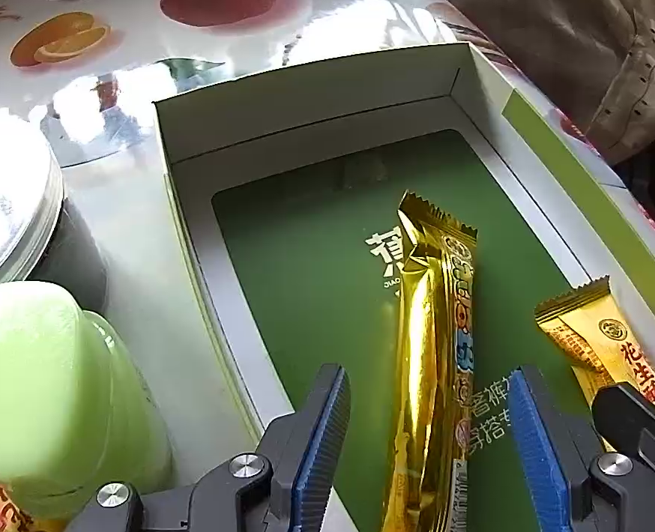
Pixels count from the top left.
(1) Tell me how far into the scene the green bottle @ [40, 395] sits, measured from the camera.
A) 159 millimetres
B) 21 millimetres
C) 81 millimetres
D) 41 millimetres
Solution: C
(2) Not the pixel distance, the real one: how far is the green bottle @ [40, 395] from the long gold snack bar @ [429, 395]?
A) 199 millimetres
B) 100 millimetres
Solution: B
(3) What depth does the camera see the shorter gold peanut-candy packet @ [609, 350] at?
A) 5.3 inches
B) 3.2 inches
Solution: A
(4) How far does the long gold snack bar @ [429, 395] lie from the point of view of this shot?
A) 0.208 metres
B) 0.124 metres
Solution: B
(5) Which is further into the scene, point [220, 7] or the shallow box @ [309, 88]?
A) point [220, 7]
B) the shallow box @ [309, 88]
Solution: A
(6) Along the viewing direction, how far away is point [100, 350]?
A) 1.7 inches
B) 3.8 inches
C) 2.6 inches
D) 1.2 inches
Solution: B
